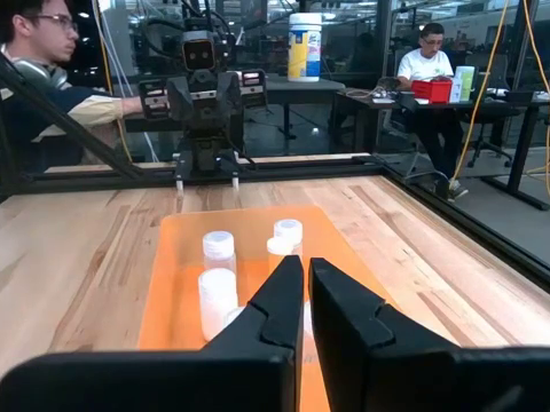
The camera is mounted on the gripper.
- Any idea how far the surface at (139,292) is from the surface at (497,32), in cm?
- The distance is about 360.7 cm.
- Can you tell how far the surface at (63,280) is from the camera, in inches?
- Maybe 16.6 in.
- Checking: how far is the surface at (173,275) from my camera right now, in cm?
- 42.1 cm.
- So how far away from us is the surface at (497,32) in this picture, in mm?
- Depth: 3017 mm.
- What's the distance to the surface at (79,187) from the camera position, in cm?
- Close to 69.5 cm.
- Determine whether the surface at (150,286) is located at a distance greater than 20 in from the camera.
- No.
